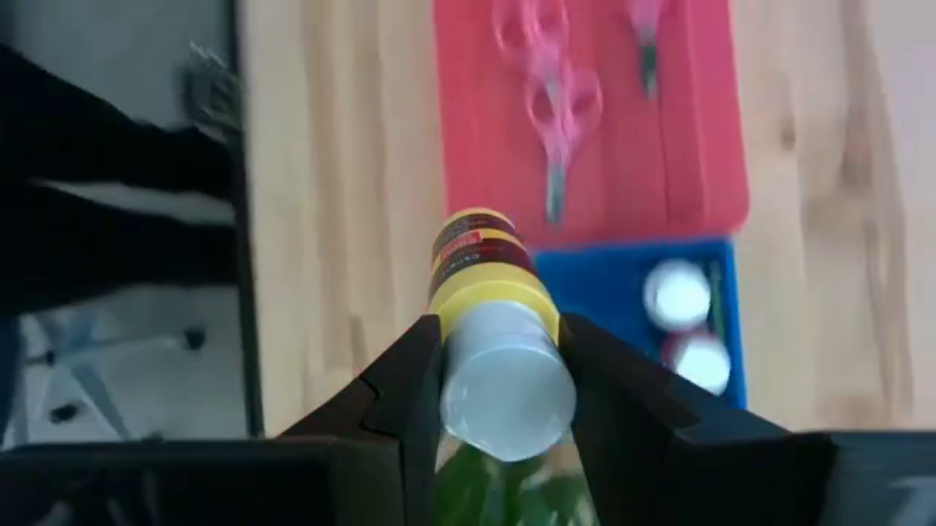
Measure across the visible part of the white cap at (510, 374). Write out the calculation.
Physical size ≈ 3.3 cm
Edges: (502, 459), (517, 303)
Apparent size = √((517 − 502)² + (459 − 303)²) = 157 px
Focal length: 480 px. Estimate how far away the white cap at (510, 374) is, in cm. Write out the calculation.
Depth = focal length × physical size / apparent size = 480 × 3.3 / 157 = 10.1 cm
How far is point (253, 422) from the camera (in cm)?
45.0
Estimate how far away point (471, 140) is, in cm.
39.0
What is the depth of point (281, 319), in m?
0.44
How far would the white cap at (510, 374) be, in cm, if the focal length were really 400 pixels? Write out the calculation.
Depth = focal length × physical size / apparent size = 400 × 3.3 / 157 = 8.4 cm
